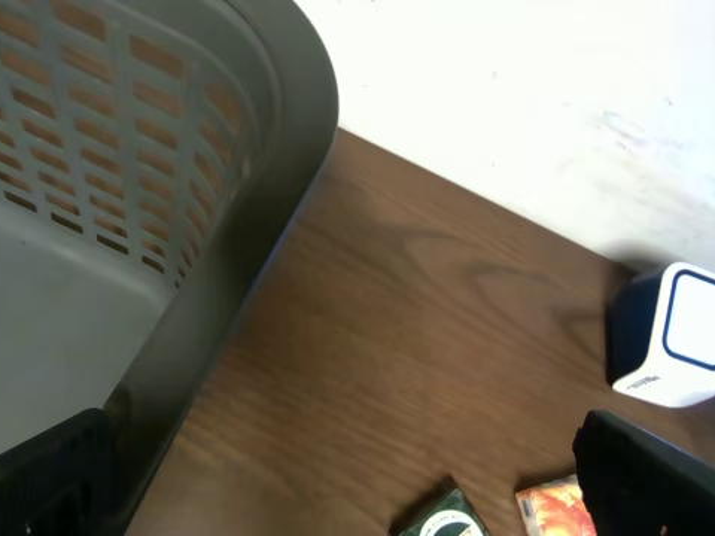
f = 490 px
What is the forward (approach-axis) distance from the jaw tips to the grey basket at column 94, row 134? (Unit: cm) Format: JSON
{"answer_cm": 19.3}
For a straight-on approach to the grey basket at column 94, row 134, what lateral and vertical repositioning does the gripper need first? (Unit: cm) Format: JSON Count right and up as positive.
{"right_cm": -13.1, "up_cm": 2.3}
